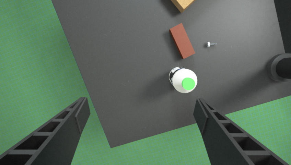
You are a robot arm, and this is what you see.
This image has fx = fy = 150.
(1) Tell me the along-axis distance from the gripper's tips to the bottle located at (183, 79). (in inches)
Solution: around 9.3 in
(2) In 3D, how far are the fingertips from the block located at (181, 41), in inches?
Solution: around 15.9 in
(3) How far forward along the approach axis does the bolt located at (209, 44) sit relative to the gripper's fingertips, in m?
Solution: around 0.386 m
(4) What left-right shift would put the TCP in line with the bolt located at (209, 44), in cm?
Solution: right 21.0 cm
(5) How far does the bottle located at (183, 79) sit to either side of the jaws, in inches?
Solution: right 3.8 in
